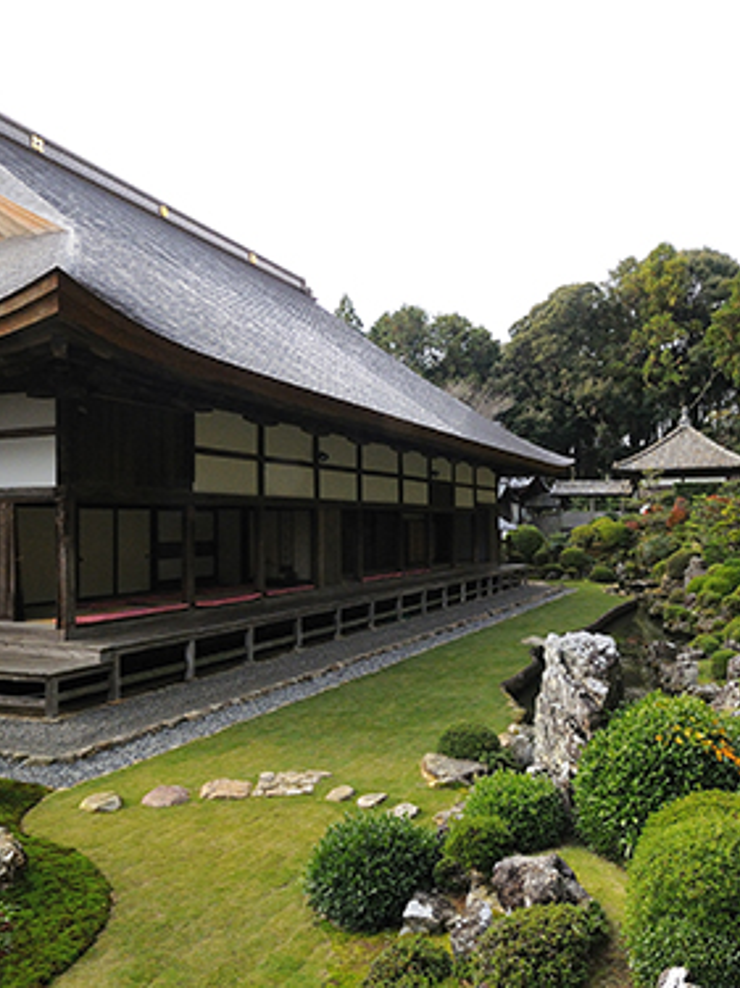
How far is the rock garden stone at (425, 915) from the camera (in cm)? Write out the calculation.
Edges: (402, 912), (455, 912)
Physical size ≈ 29.9 cm
Size in pixels = 455 − 402 = 53 px
Focal length ≈ 670 px
Distance = focal length × physical size / size in pixels = 670 × 29.9 / 53 = 378.0 cm
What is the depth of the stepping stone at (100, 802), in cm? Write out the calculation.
Edges: (78, 804), (122, 804)
Physical size ≈ 34.0 cm
Size in pixels = 122 − 78 = 44 px
Distance = focal length × physical size / size in pixels = 670 × 34.0 / 44 = 517.7 cm
